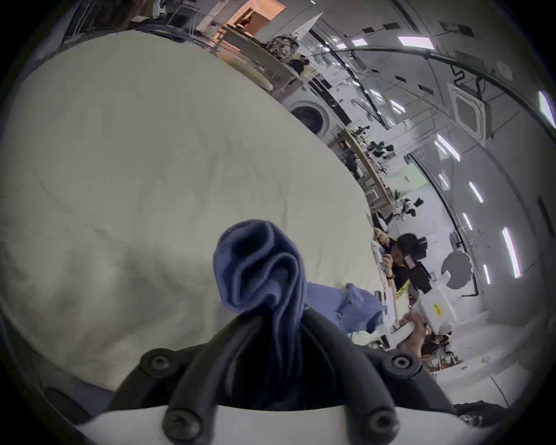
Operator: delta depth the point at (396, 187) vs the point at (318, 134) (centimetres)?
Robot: 286.2cm.
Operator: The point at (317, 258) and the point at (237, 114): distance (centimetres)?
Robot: 45.5cm.
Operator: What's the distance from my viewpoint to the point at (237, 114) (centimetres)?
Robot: 39.9cm.
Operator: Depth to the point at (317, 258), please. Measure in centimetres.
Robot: 40.0cm.
